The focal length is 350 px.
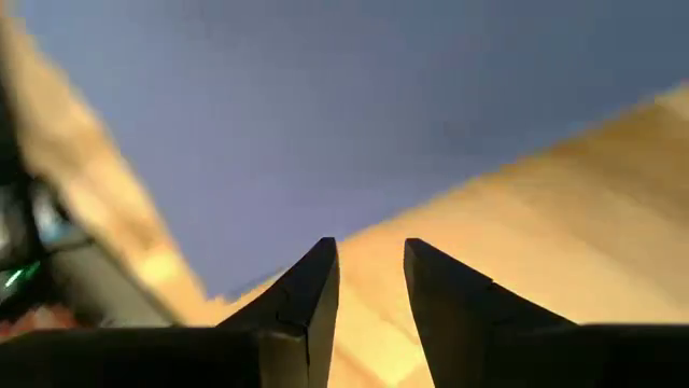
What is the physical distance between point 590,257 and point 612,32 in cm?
6.7

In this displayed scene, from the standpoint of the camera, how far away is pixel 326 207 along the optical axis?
16.3 cm

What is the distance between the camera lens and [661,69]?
87 mm

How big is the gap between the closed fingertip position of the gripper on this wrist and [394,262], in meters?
0.048

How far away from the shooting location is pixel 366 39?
0.405ft

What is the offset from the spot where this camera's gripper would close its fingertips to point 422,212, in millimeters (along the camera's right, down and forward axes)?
(20, -12, 29)

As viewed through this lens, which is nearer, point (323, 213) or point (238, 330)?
point (238, 330)

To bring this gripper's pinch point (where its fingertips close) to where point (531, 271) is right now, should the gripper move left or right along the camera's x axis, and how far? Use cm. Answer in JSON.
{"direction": "right", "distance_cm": 5.6}

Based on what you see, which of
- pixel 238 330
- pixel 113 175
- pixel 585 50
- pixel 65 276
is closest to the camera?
pixel 238 330

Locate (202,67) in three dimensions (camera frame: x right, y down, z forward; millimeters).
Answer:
(-69, -62, 169)

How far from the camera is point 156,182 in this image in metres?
0.226

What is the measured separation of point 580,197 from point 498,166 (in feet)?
0.084

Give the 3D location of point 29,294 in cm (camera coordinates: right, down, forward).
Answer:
(-42.5, 13.4, 46.8)

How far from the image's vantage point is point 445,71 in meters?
0.114

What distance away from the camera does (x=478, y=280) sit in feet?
0.247

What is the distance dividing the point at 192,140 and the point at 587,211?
185mm

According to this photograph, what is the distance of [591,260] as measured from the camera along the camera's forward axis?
11.2 centimetres

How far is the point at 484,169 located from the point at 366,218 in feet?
0.180

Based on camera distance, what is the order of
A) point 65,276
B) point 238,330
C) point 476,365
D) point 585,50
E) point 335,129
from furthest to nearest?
point 65,276
point 335,129
point 585,50
point 476,365
point 238,330

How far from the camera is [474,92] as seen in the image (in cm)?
11.1

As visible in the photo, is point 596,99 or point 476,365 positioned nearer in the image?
point 476,365

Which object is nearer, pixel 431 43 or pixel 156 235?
pixel 431 43

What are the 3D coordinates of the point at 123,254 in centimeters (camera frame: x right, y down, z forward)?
(-20.2, 5.4, 31.8)

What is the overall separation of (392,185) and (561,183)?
0.058m

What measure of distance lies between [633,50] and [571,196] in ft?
0.140

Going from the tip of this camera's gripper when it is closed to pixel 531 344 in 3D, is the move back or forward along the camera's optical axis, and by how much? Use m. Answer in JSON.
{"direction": "back", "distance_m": 0.061}

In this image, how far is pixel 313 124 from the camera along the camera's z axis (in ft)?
0.489
